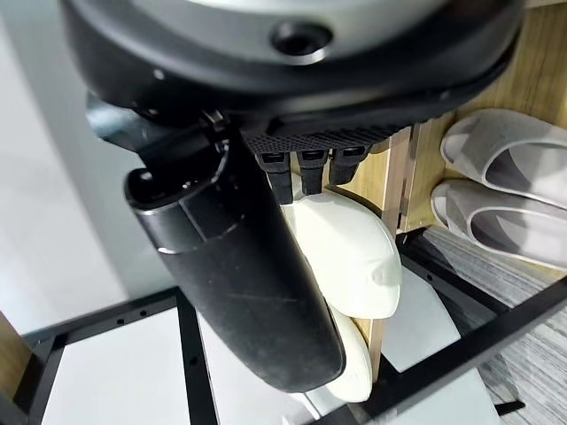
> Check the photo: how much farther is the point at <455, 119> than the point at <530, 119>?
Approximately 122 mm.
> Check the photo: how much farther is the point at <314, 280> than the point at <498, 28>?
Approximately 28 mm.
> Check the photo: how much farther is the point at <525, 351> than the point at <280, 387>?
Approximately 543 mm.
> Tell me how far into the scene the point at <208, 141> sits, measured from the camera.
53 mm or so.
